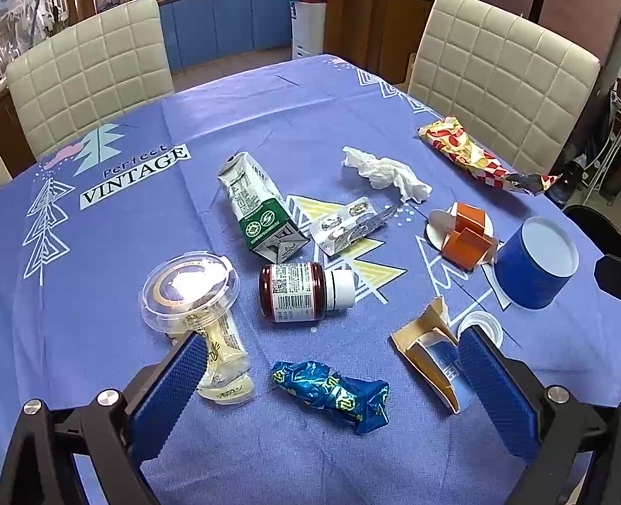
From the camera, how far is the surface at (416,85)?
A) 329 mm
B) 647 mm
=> B
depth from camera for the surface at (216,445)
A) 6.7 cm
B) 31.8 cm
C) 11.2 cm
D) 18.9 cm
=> D
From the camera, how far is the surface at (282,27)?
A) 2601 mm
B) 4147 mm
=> A
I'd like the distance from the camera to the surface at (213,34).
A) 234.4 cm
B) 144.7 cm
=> A
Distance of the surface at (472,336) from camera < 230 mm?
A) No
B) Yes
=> B
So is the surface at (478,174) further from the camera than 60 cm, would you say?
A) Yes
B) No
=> B
